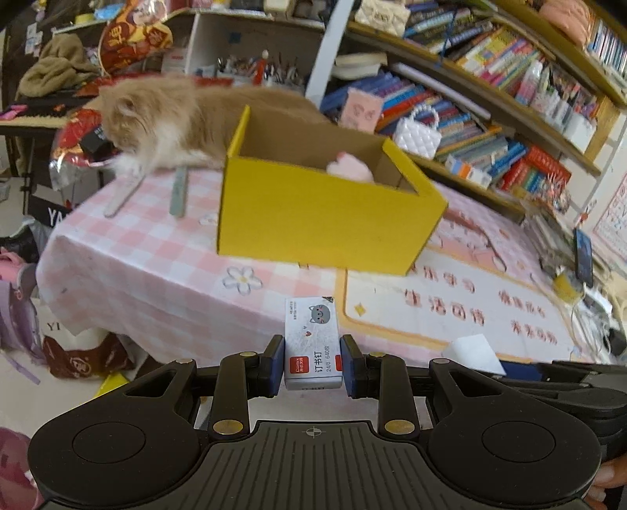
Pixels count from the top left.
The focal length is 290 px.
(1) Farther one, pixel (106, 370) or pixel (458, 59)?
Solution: pixel (106, 370)
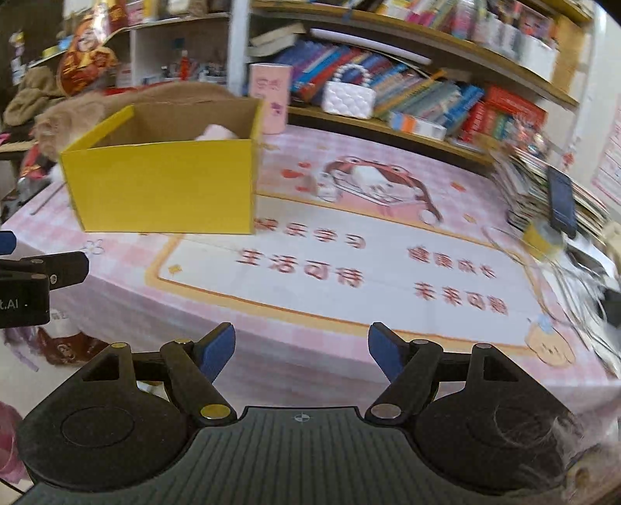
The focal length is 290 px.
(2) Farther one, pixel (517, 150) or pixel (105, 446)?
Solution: pixel (517, 150)
